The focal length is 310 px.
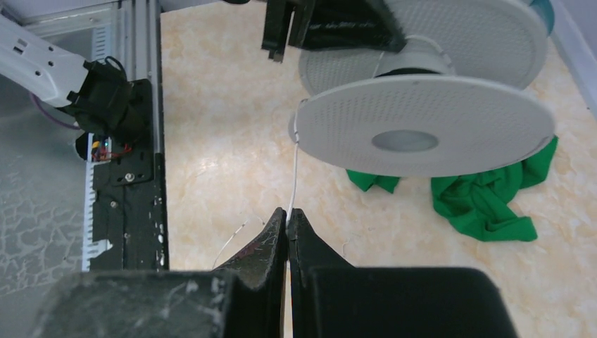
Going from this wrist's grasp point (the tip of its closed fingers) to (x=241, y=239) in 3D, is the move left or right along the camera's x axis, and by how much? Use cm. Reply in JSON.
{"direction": "left", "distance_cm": 8.3}

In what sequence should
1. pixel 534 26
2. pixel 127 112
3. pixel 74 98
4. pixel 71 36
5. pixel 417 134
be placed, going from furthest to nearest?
pixel 71 36, pixel 127 112, pixel 74 98, pixel 417 134, pixel 534 26

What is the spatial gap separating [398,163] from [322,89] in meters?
0.105

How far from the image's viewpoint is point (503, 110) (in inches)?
7.12

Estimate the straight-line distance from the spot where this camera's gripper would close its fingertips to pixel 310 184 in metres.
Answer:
0.336

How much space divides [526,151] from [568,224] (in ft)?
1.036

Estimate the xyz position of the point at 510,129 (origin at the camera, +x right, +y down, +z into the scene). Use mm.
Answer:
(141, -28, 201)

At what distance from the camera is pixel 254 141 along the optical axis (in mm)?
514

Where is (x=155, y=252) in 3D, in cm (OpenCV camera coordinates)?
(-22.1, 12.6, 46.8)

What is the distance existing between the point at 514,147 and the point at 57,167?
0.649m

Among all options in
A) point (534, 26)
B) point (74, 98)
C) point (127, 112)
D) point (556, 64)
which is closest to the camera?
point (534, 26)

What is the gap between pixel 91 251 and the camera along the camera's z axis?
470 mm

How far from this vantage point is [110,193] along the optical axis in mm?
497

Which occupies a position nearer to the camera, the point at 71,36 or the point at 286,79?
the point at 286,79

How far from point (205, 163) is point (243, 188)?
0.081 m

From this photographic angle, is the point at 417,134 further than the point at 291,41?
Yes

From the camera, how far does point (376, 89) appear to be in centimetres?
17.9

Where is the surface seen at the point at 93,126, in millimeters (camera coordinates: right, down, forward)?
(-287, -63, 422)

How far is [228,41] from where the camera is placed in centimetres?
58.3

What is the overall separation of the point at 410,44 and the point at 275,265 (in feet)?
0.680

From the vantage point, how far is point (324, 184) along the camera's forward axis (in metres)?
0.483

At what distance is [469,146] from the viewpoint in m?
0.236

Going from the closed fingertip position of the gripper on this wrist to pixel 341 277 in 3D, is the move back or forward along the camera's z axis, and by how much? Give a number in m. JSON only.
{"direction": "back", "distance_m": 0.116}

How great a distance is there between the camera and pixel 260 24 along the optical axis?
1.935 feet

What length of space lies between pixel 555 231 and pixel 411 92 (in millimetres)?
422

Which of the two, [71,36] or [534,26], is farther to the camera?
[71,36]

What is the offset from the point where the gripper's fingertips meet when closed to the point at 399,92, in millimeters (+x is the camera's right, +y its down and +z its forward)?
(63, -67, 30)
